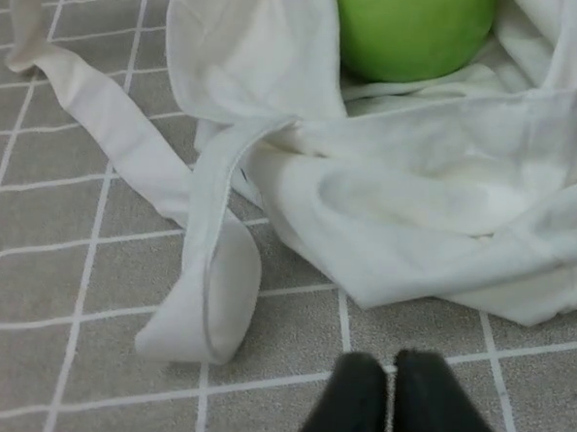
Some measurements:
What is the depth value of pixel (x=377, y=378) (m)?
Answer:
0.106 m
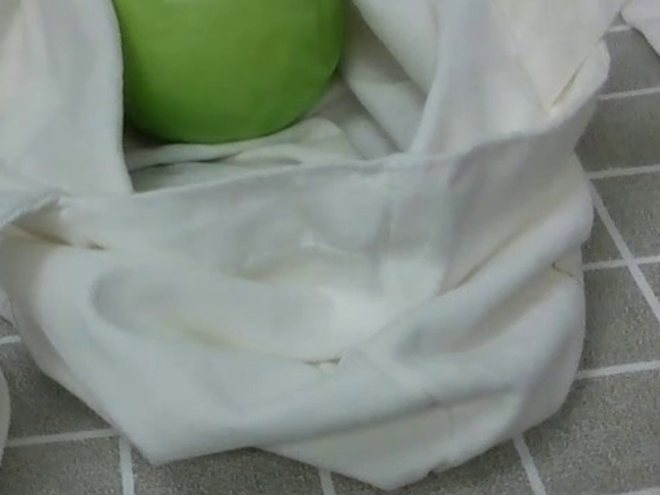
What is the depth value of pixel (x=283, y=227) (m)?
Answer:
0.278 m
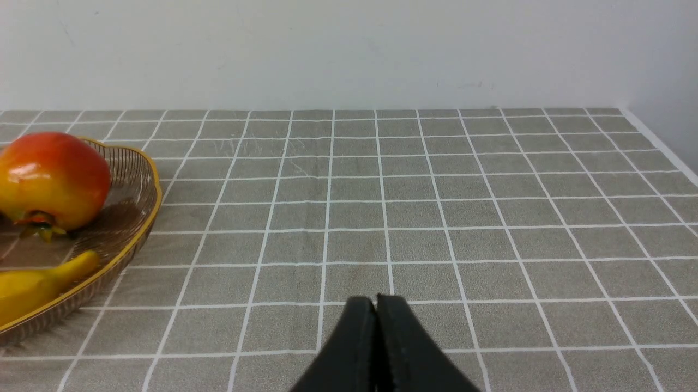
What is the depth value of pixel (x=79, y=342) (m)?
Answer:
0.313 m
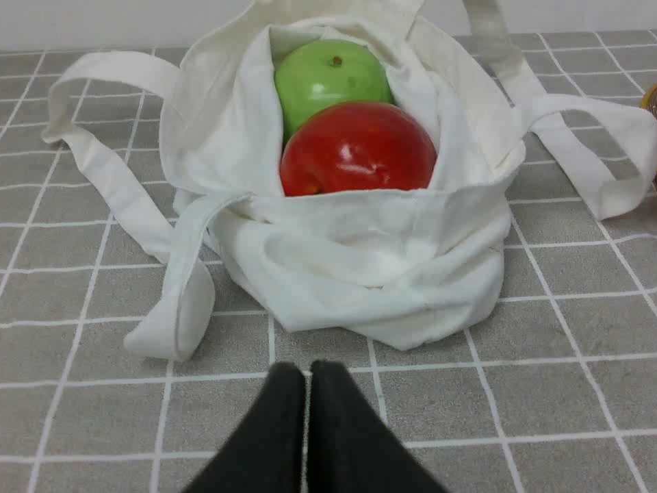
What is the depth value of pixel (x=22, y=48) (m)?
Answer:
0.527 m
